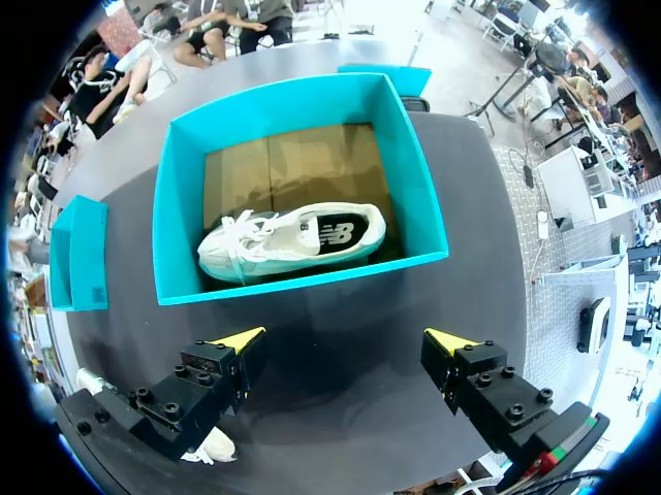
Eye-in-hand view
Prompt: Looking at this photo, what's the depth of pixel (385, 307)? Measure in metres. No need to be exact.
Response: 0.36m.

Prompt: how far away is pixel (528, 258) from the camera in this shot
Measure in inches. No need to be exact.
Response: 48in.

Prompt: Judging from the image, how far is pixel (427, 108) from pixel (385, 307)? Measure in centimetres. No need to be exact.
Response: 104cm.

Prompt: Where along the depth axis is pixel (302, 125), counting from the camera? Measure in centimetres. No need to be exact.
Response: 36cm.

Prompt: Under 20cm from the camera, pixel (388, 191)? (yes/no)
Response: No.

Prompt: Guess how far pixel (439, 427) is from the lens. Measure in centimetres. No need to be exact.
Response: 34cm.

